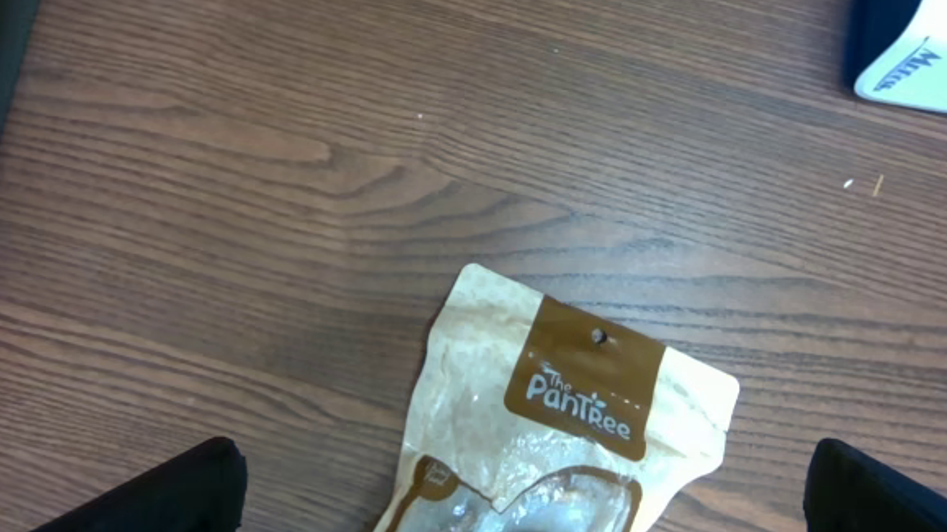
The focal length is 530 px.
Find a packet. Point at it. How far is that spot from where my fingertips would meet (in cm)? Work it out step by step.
Where the fingertips would meet: at (513, 470), depth ≈ 9.5 cm
Packet: at (569, 418), depth ≈ 26.9 cm
Forward = object depth − fingertip depth = 26.9 − 9.5 = 17.4 cm
Right of the fingertips ≈ 2.7 cm
Down from the fingertips ≈ 3.5 cm
Total distance = √(forward² + right² + down²) = √(17.4² + 2.7² + 3.5²) = 18.0 cm
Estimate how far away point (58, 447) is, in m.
0.269
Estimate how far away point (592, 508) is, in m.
0.260
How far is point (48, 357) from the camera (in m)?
0.272
